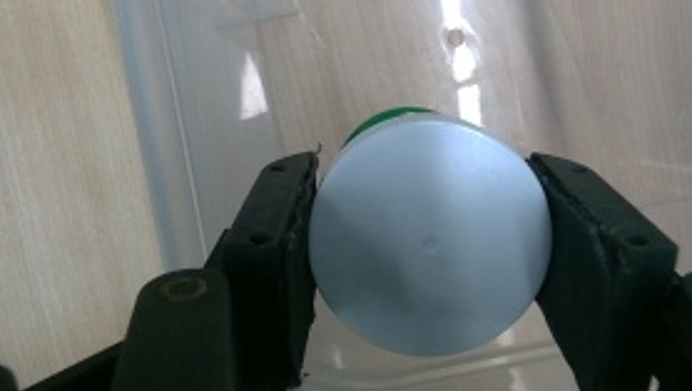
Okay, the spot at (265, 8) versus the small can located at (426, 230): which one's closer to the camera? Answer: the small can located at (426, 230)
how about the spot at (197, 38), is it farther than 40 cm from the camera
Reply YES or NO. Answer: NO
